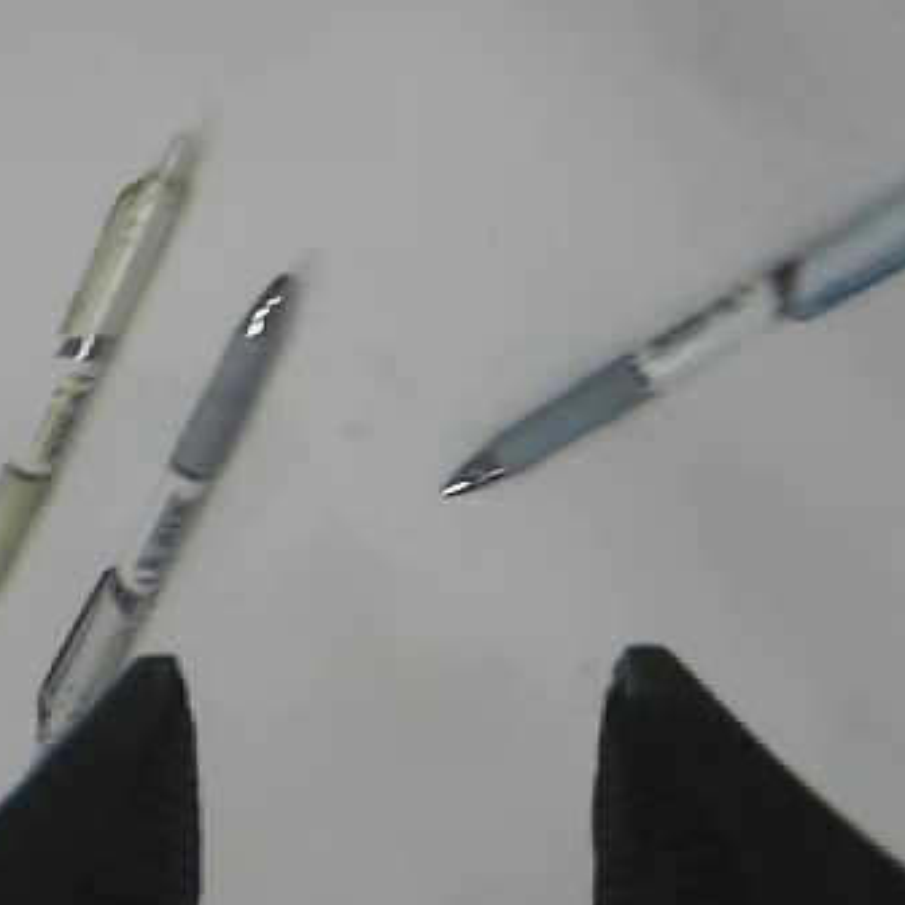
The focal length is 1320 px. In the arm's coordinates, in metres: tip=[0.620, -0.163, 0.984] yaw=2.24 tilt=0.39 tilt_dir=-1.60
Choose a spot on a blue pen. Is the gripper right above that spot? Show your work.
Blue pen: pixel (747, 311)
Spot straight below the gripper: (620, 377)
Offset right in the image ≈ 0.027 m
Offset up in the image ≈ 0.016 m
Image right, in the arm's axes = (cos(yaw), sin(yaw)) = (cos(2.24), sin(2.24)) = (-0.620, 0.784)
Image up, in the arm's axes = (-sin(yaw), cos(yaw)) = (-0.784, -0.620)
Move = offset right · image right + offset up · image up = 0.027 · (-0.620, 0.784) + 0.016 · (-0.784, -0.620) = (-0.029, 0.011) m
Goal = tip + move = (0.620, -0.163) + (-0.029, 0.011) = (0.591, -0.152) m
Distance to move = √((-0.029)² + 0.011²) = 0.031 m
Lined up (within 0.02 m)? 0.031 ≥ 0.02, so no
